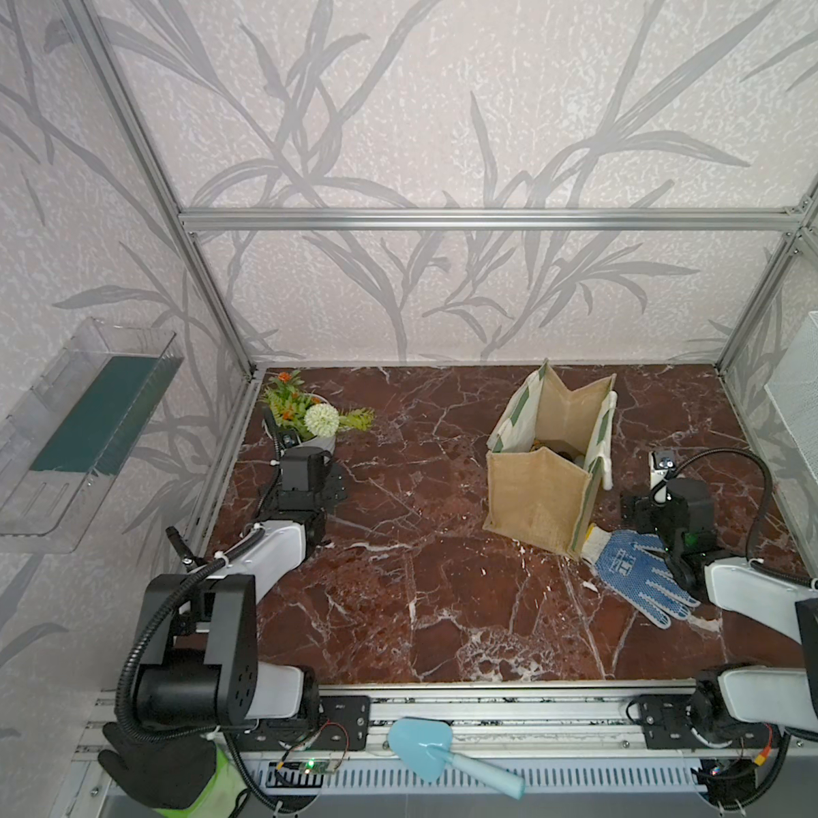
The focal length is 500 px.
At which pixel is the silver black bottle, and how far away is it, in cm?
(189, 559), 74.5 cm
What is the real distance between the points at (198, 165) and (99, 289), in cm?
28.8
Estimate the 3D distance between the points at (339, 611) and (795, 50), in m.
1.158
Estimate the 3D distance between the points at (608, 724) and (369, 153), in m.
1.016
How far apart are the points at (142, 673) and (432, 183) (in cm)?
84.6
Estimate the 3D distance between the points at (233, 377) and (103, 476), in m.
0.640
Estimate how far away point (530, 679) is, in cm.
79.6
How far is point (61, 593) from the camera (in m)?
0.715
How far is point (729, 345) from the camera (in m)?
1.216
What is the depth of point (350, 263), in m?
1.056
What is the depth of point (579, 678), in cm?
79.7
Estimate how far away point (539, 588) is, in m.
0.887
